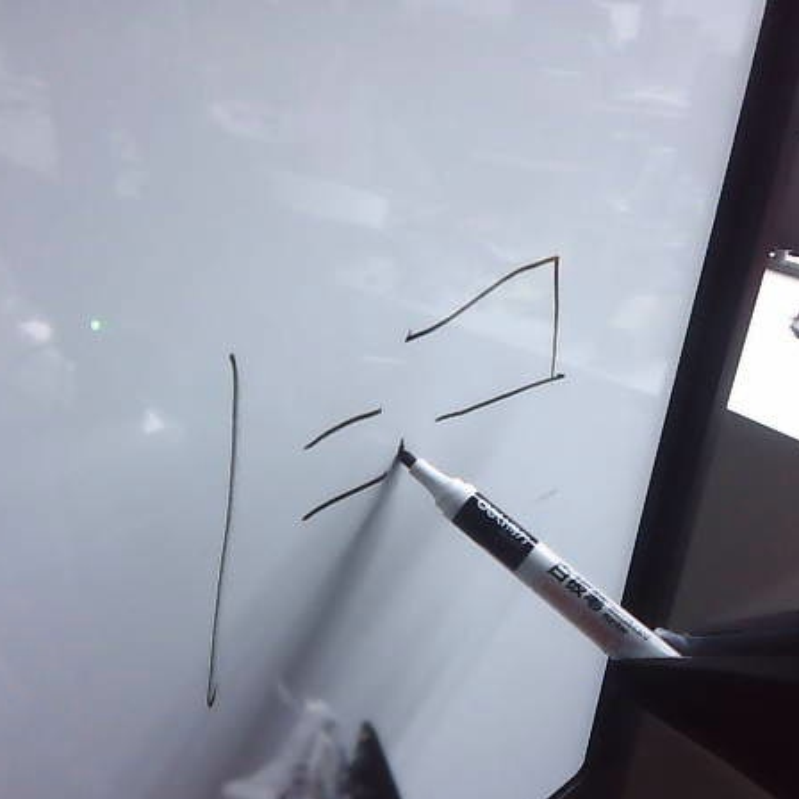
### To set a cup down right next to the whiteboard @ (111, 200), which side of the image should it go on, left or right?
Left.

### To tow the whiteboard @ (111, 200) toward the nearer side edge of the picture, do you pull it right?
No.

